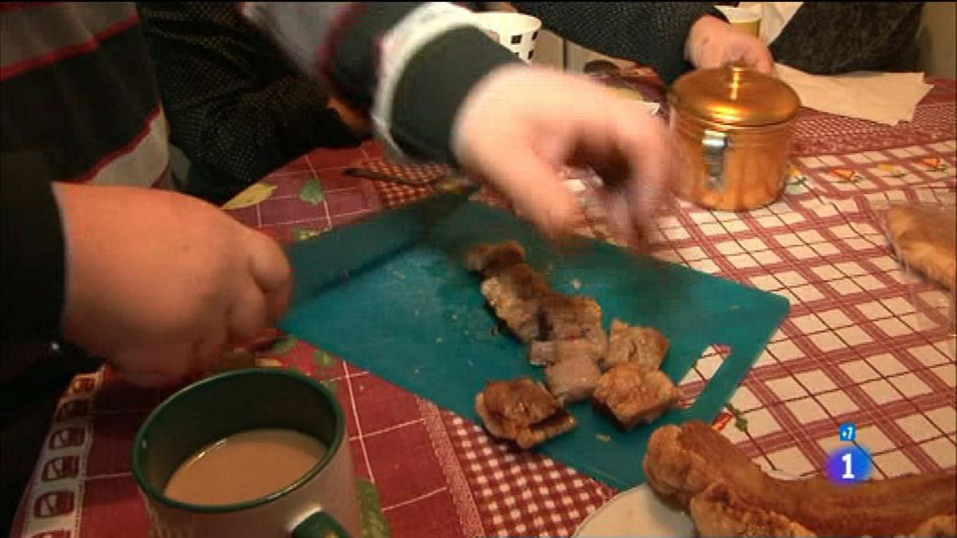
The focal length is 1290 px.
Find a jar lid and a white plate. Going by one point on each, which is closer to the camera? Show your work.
Jar lid: at (735, 97), depth ≈ 114.9 cm
White plate: at (636, 517), depth ≈ 81.3 cm
Comparison: 81.3 < 114.9
Answer: white plate
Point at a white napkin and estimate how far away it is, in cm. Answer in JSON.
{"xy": [859, 94], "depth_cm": 140.5}
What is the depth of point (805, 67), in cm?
148.0
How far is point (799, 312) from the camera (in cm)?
102.6
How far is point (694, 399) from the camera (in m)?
0.946
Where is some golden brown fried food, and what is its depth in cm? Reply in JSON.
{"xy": [521, 412], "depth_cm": 90.4}
